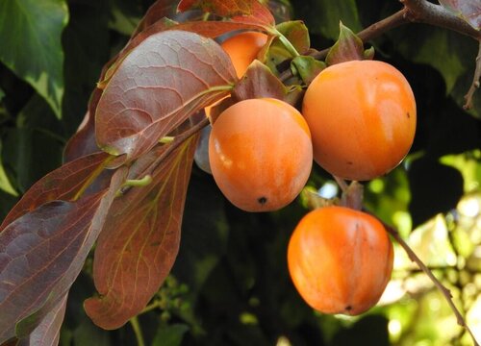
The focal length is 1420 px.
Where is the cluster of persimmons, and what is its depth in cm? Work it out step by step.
Pixel: (341, 145)
Opposite edges: (264, 34), (350, 312)
Size in the image = sqrt((350 - 264)^2 + (312 - 34)^2) = 291 px
True size: about 15.9 cm
Distance from the camera = focal length * true size / size in the image = 1420 * 15.9 / 291 = 77.6 cm
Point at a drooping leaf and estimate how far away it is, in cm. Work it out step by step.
Pixel: (140, 240)
Opposite edges: (102, 327), (194, 136)
Size in the image = sqrt((194 - 102)^2 + (327 - 136)^2) = 212 px
True size: about 12.8 cm
Distance from the camera = focal length * true size / size in the image = 1420 * 12.8 / 212 = 85.7 cm
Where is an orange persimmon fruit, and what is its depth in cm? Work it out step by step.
Pixel: (360, 118)
Opposite edges: (359, 61), (361, 180)
Size in the image = sqrt((361 - 359)^2 + (180 - 61)^2) = 119 px
True size: about 6.5 cm
Distance from the camera = focal length * true size / size in the image = 1420 * 6.5 / 119 = 77.6 cm
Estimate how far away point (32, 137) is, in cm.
124.8
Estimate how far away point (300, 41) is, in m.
0.841
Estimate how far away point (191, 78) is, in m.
0.775
